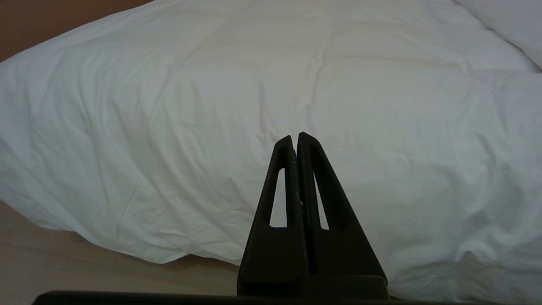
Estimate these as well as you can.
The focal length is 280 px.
Please tell me the depth of the point at (106, 137) as seen from the camera.
A. 54.7cm
B. 92.4cm
C. 156.1cm
Answer: A
What's the as-the-crow-flies distance from the point at (510, 91) to the point at (106, 137)?
A. 75.6cm
B. 50.5cm
Answer: A
Which of the point at (109, 37) and the point at (354, 64) is at the greater distance from the camera?
A. the point at (354, 64)
B. the point at (109, 37)
Answer: B
At what distance from the camera does the point at (510, 91) appear?
A. 48.0cm
B. 29.2cm
C. 17.7cm
D. 79.0cm
Answer: A
